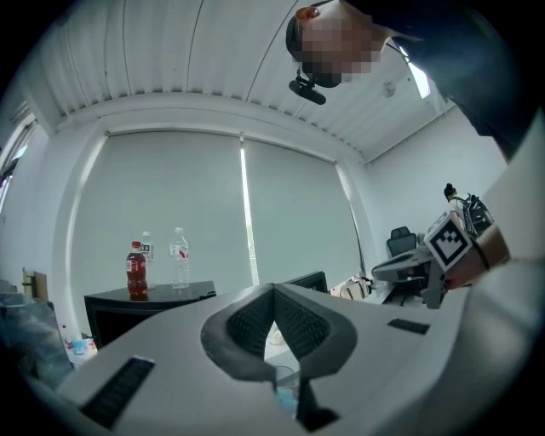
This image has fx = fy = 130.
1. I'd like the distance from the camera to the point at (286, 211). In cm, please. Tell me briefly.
From where the picture was taken, the point at (286, 211) is about 137.2cm away.
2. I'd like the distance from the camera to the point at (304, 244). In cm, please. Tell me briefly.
From where the picture was taken, the point at (304, 244) is about 134.2cm away.
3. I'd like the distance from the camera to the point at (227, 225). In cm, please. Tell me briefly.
From where the picture was taken, the point at (227, 225) is about 108.2cm away.
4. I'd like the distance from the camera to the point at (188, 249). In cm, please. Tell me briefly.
From where the picture was taken, the point at (188, 249) is about 89.6cm away.
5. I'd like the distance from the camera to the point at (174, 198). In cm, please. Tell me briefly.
From where the picture was taken, the point at (174, 198) is about 94.8cm away.
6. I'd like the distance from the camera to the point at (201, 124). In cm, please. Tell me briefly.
From where the picture was taken, the point at (201, 124) is about 117.8cm away.
